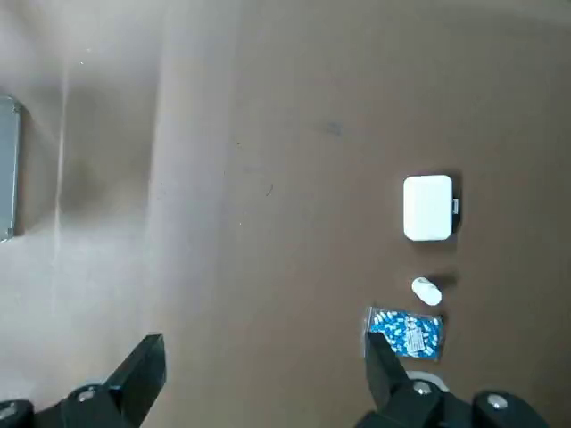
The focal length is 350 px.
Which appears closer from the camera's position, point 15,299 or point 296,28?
point 296,28

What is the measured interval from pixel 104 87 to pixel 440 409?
0.67m

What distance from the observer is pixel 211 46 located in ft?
1.90

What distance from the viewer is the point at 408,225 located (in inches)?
23.10

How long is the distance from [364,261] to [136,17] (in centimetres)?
57.2

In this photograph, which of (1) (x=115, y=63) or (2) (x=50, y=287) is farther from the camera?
(2) (x=50, y=287)

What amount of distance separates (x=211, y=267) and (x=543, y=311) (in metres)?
0.61

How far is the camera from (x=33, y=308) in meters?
0.64

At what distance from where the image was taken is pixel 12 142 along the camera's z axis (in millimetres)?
590

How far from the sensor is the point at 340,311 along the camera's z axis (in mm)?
629

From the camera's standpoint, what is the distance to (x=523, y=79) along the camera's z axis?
22.52 inches

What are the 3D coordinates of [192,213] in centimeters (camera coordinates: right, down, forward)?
(-16.8, -0.3, 61.4)

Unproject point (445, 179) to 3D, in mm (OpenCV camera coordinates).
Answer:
(260, -59, 564)

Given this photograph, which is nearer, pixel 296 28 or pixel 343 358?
pixel 296 28

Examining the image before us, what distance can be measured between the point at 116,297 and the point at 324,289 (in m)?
0.38

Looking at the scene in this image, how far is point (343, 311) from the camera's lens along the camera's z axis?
629 mm

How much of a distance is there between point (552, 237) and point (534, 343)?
19.8 cm

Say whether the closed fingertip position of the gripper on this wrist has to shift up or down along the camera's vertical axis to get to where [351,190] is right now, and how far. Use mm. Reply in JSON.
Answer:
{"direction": "up", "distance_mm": 98}

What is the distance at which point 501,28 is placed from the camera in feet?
1.85

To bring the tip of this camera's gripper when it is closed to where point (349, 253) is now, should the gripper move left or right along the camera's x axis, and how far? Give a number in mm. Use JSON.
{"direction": "right", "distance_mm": 120}

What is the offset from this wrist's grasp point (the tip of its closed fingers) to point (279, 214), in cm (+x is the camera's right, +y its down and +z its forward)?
(-0.4, -5.6, 45.4)

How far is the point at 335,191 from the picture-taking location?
602 millimetres

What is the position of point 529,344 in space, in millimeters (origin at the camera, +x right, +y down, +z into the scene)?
(445, 237, 628)

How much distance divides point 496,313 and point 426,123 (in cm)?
36.6

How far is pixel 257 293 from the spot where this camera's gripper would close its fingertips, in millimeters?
483
